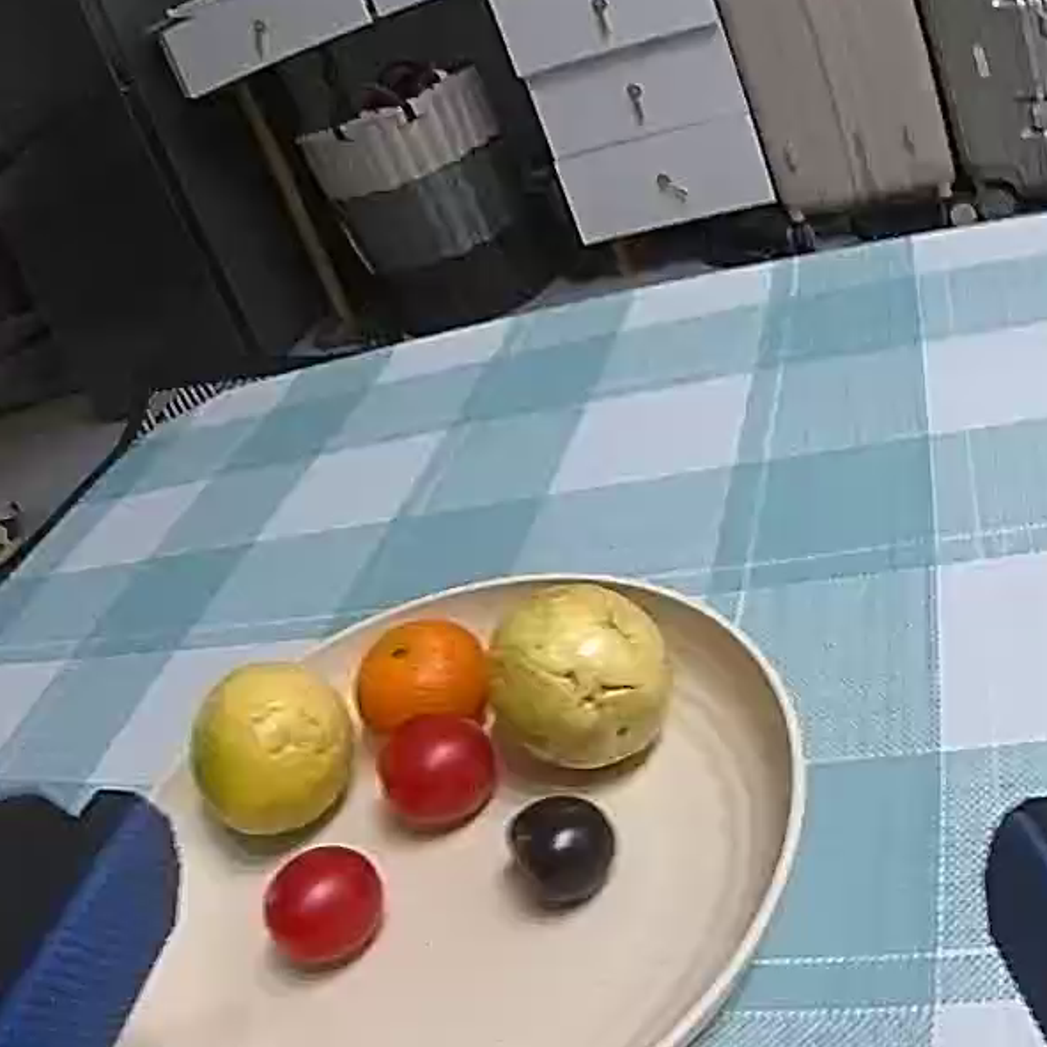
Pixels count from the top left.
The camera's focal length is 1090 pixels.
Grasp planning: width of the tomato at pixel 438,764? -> 1.2 in
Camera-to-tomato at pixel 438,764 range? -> 11.0 in
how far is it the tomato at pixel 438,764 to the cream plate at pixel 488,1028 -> 2.9 in
